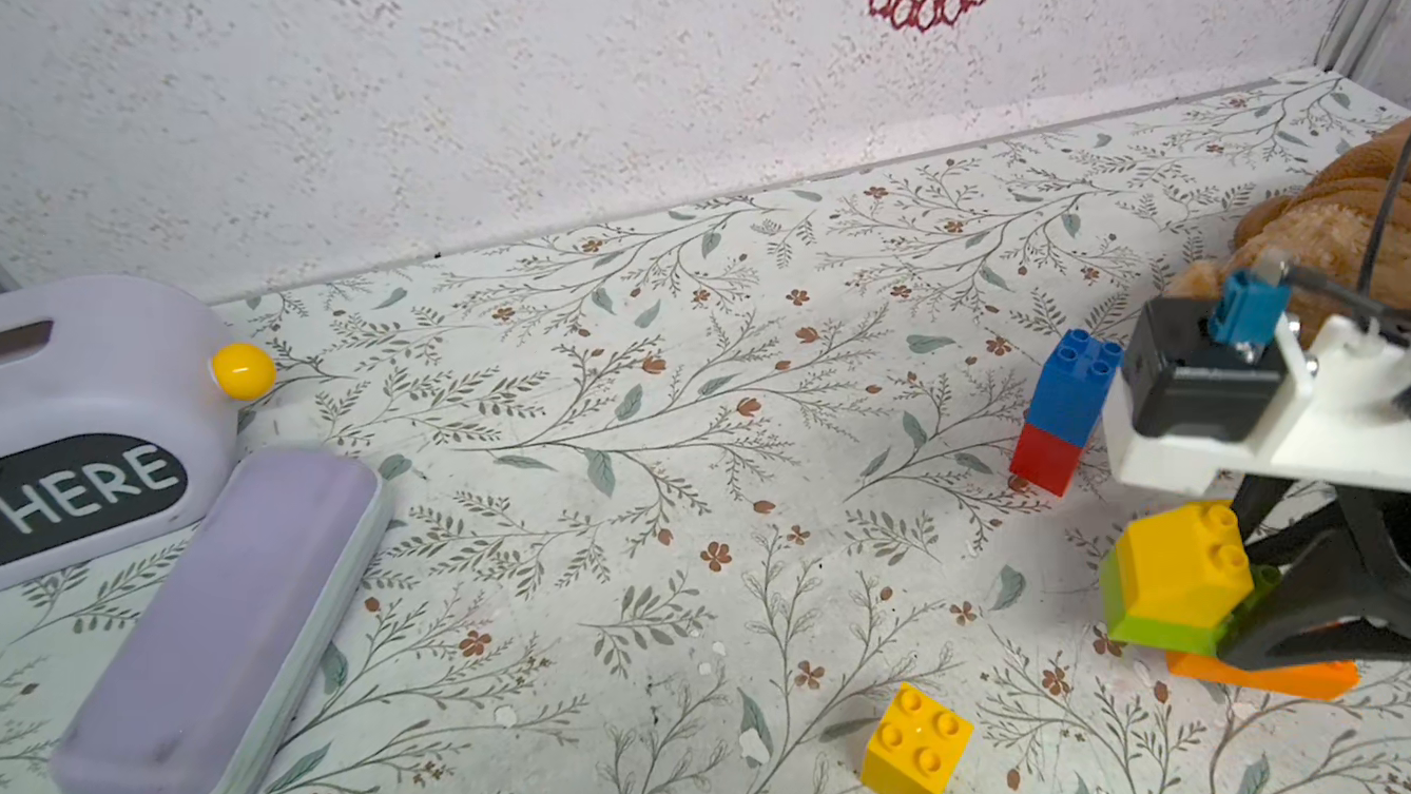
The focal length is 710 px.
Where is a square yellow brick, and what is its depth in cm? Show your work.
Pixel: (922, 733)
Edge pixels: (876, 729), (950, 776)
Span in the image = sqrt((950 - 876)^2 + (776 - 729)^2) = 88 px
Physical span: about 3.1 cm
Distance = focal length * physical span / span in the image = 710 * 3.1 / 88 = 25.0 cm
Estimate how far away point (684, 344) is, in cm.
47.4
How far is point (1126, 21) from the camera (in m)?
0.631
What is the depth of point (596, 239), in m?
0.549
